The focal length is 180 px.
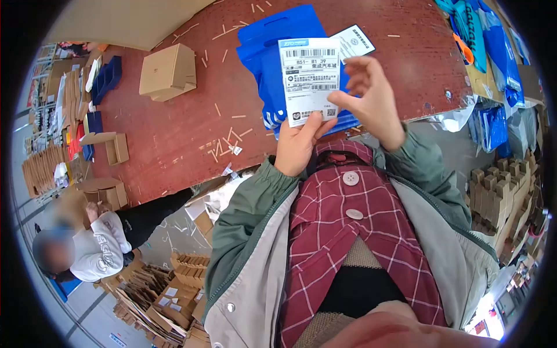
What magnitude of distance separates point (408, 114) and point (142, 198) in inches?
50.73

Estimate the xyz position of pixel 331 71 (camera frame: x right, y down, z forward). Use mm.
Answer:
(66, -136, 206)

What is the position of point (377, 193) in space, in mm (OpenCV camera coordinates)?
(127, 29, 216)

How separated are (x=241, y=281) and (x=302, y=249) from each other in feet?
0.271

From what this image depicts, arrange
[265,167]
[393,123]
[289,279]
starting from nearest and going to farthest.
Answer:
[289,279] < [393,123] < [265,167]

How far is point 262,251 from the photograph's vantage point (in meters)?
0.190

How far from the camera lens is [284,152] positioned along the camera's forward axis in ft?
0.908

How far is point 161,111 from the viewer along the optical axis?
595mm

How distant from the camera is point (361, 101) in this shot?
0.667 feet

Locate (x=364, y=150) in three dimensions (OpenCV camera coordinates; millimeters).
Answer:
(213, -57, 431)

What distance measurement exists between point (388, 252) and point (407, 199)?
9.0 cm

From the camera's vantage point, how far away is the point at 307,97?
23.6 cm

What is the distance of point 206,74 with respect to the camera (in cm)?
51.7

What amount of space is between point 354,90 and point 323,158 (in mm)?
192

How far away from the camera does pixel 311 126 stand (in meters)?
0.257

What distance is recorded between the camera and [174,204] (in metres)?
1.332

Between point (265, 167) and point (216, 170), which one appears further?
point (216, 170)

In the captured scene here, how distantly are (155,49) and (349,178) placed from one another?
961 mm

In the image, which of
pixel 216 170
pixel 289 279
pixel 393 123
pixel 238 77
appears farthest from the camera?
pixel 216 170

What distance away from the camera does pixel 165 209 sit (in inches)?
48.71

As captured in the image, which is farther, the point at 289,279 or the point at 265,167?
the point at 265,167

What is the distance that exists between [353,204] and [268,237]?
124mm
